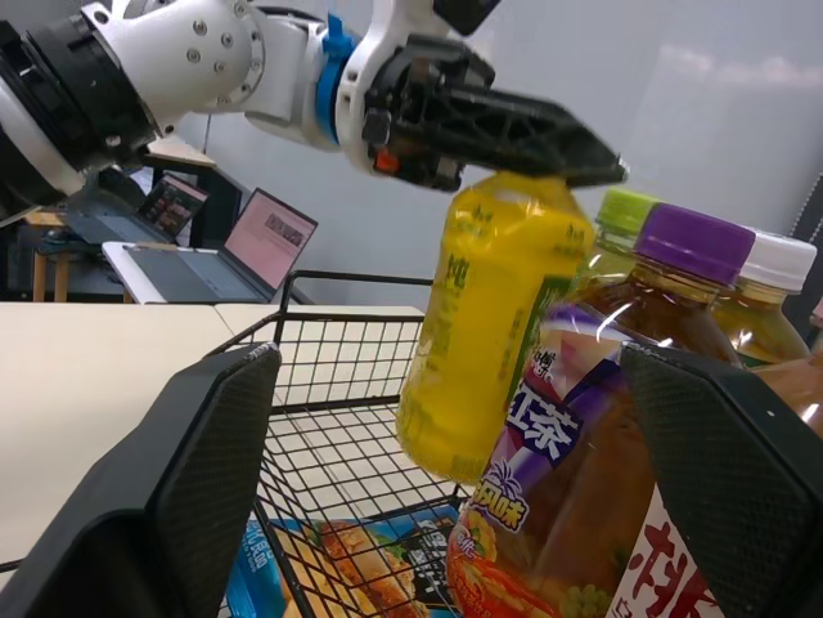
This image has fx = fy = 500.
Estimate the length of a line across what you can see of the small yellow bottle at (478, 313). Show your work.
True span: about 13.7 cm
Endpoints: (410, 455), (543, 179)
Span in pixels = sqrt((543 - 410)^2 + (455 - 179)^2) = 306 px
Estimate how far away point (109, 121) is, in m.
0.23
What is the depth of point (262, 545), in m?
0.27
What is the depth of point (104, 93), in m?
0.23
